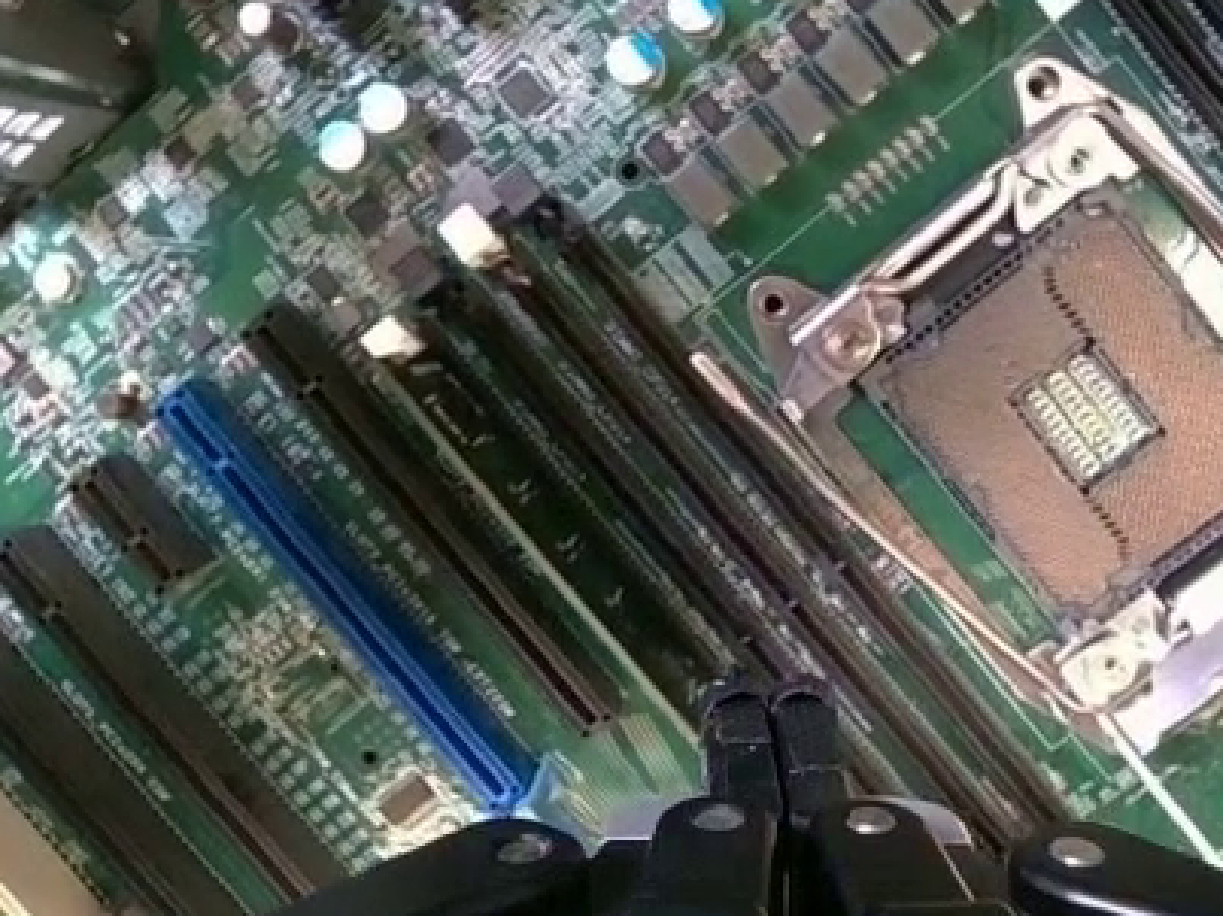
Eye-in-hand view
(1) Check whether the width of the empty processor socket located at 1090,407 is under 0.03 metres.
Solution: No
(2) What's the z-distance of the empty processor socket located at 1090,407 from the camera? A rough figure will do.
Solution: Approx. 8 inches
